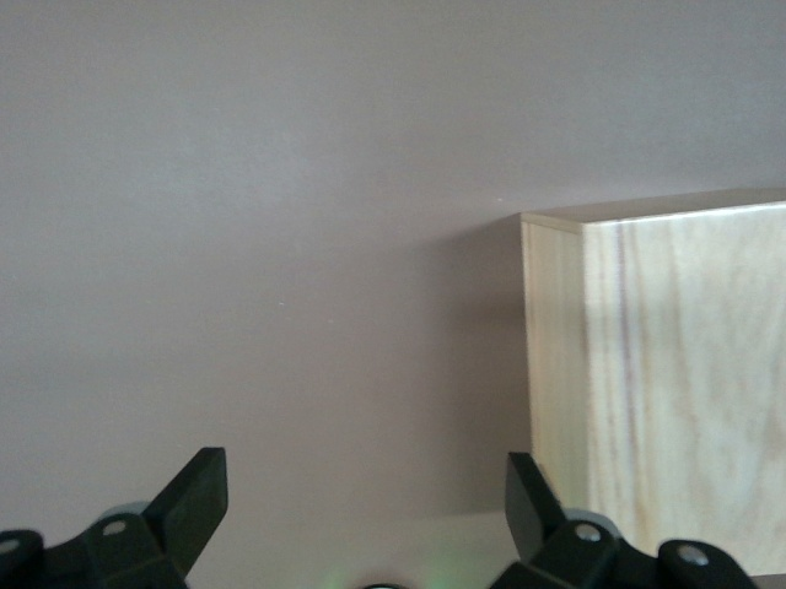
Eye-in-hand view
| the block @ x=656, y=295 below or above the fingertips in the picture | Above |
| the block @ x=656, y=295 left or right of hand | Right |
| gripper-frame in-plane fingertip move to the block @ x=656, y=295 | Right by 220 mm; up by 47 mm |
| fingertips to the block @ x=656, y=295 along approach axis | 223 mm |
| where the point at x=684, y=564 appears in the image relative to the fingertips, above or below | Below |
